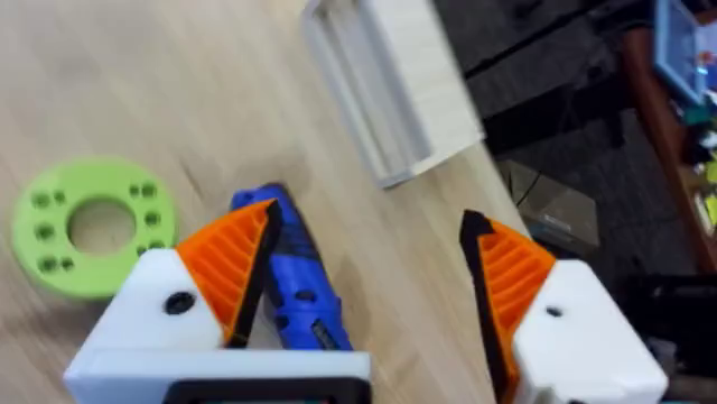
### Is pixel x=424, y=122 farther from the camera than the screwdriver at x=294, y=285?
Yes.

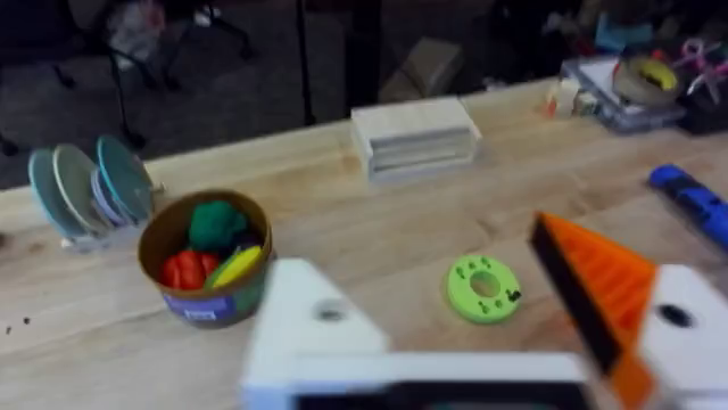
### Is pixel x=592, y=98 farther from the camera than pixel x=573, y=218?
Yes.

